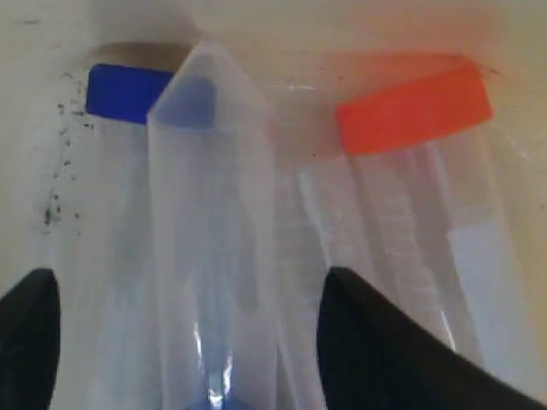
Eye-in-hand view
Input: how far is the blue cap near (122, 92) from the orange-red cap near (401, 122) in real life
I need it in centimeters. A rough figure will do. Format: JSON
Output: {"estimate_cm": 7}
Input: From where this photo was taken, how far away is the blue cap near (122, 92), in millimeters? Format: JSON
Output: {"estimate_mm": 155}
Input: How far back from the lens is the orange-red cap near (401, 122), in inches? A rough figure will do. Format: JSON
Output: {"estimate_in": 6}
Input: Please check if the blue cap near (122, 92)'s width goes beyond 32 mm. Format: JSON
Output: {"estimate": false}
